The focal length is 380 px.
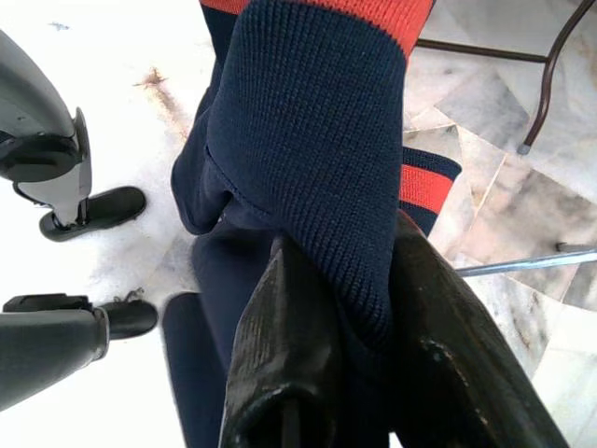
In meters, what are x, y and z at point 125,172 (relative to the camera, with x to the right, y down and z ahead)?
(-0.343, -0.091, 0.744)

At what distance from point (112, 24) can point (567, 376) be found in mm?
1367

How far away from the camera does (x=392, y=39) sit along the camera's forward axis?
64 mm

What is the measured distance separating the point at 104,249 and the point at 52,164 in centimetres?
35.7

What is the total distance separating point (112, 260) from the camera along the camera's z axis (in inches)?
28.05

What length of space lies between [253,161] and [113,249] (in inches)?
28.82

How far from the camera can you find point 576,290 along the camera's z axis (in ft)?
3.256

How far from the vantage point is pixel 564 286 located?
0.987 meters

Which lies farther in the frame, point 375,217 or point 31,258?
point 31,258

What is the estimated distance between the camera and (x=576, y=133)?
1054 millimetres

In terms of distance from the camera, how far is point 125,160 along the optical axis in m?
0.748

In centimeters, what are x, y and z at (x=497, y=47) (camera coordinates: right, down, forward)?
(54.7, -46.7, 101.8)

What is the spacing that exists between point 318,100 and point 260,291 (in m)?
0.033

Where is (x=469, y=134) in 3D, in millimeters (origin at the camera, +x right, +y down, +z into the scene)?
(447, -217, 971)

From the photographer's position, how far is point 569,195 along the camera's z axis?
3.350ft

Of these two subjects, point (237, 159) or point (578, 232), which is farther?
point (578, 232)

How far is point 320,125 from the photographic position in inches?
2.47

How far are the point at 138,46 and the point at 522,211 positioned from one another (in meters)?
1.012

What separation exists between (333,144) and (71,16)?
941 mm

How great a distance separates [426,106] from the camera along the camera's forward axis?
952 millimetres

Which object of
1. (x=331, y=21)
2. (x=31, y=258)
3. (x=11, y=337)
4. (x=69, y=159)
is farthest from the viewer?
(x=31, y=258)

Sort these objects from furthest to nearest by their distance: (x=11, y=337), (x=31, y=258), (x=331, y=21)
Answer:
(x=31, y=258) → (x=11, y=337) → (x=331, y=21)

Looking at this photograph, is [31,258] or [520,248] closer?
[31,258]
